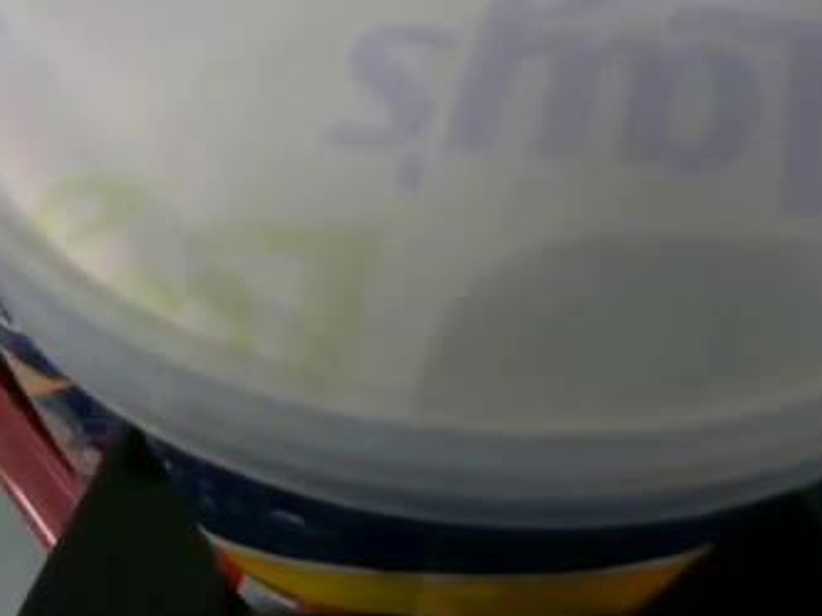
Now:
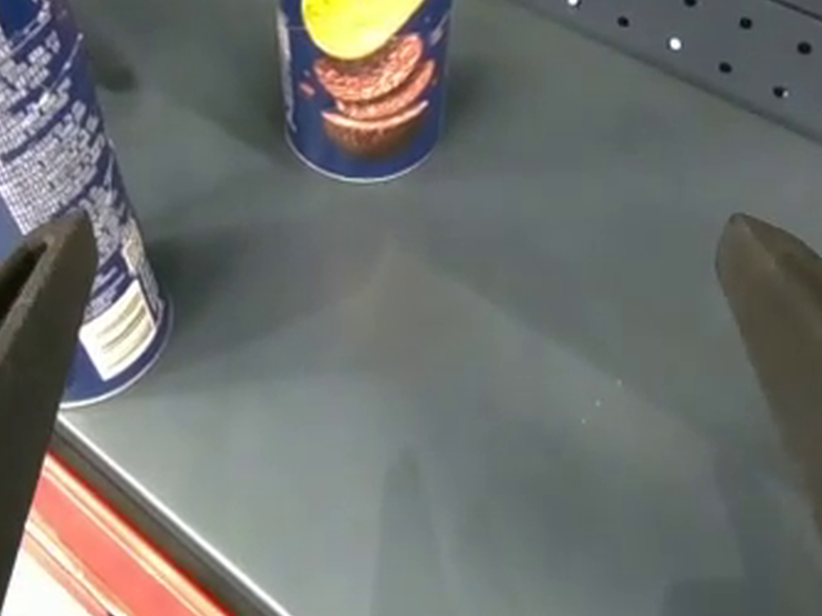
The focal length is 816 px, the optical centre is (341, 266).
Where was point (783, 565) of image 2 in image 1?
out of view
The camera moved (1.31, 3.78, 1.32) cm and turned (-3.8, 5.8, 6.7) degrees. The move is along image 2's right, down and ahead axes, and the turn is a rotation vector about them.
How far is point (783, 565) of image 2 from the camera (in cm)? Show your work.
Same point in image 1: out of view, so can't triangulate
Depth ≈ 23.9 cm
